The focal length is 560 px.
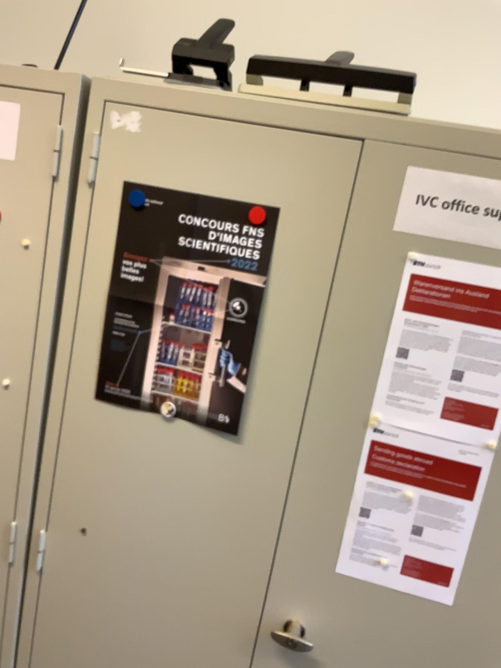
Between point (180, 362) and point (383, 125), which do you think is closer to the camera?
point (383, 125)

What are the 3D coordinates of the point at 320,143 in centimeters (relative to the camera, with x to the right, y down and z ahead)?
(12, -31, 95)

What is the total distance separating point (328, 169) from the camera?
950mm

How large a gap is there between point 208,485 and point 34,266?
0.54m

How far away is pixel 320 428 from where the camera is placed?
3.31 ft

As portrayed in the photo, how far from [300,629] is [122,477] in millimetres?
445

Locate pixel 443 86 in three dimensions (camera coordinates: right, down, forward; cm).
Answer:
(47, -59, 137)

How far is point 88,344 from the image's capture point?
3.58 feet

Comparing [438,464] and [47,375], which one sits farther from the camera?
[47,375]

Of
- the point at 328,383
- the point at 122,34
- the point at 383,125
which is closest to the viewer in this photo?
the point at 383,125

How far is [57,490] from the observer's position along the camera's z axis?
3.77ft

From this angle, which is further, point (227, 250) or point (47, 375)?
point (47, 375)

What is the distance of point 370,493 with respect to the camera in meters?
1.00

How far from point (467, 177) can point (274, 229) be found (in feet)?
1.06

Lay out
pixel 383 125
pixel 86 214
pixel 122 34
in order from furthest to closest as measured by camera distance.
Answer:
pixel 122 34, pixel 86 214, pixel 383 125

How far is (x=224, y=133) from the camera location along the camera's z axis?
3.22ft

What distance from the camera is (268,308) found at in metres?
1.00

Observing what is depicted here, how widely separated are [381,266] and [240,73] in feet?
1.90

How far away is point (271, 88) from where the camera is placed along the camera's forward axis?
1.26 m

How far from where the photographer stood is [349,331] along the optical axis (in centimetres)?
98

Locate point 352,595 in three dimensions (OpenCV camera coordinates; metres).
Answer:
(0.19, 0.49, 1.04)

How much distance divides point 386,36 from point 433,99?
19 cm

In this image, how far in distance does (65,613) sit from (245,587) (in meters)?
0.41
